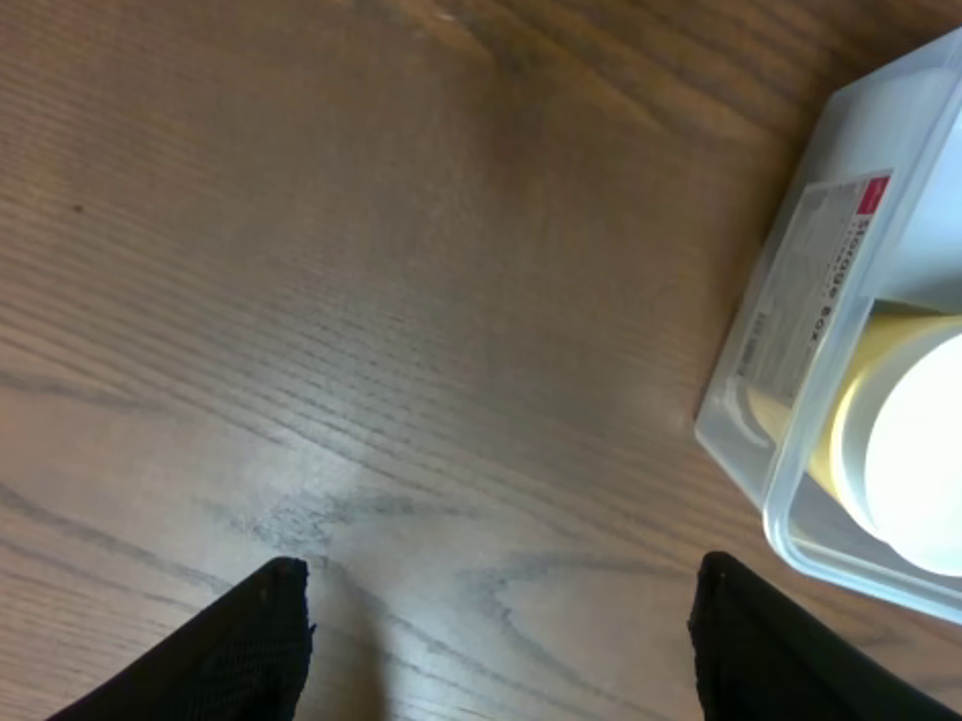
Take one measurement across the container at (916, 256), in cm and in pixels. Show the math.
True size ≈ 18.3 cm
Opposite edges: (916, 52), (916, 609)
Size in the image = 609 − 52 = 557 px
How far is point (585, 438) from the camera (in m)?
0.297
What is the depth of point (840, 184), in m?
0.234
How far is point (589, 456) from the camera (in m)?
0.299
